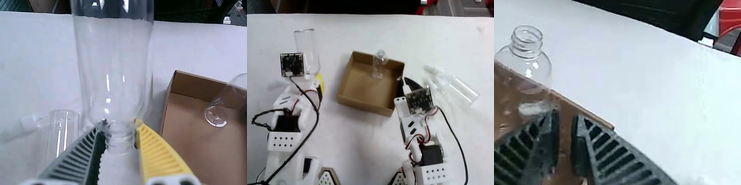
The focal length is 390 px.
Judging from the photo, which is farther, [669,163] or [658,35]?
[658,35]

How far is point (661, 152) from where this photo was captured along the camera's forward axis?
363 mm

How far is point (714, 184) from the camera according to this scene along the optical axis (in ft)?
1.167

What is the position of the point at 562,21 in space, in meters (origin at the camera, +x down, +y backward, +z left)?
(-0.085, -0.462, 0.066)

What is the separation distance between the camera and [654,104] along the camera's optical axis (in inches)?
15.93

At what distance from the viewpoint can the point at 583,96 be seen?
1.254 ft

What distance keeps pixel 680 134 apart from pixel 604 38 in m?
0.149

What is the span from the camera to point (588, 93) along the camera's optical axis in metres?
0.387

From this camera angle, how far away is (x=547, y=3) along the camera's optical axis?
48.1 centimetres

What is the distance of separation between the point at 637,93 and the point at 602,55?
0.064 meters

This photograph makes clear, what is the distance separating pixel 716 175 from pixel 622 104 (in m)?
0.104

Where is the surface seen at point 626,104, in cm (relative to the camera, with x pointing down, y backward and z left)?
(1.1, -39.2, -0.8)

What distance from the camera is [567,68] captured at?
0.404m

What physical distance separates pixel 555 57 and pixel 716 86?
0.186m

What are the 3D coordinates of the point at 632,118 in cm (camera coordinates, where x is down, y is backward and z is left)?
(2.4, -38.0, -1.4)

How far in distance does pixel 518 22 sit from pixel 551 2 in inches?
2.61

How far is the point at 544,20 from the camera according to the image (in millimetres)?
453

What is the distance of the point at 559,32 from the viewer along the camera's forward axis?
0.446m

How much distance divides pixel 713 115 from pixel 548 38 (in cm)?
19.4
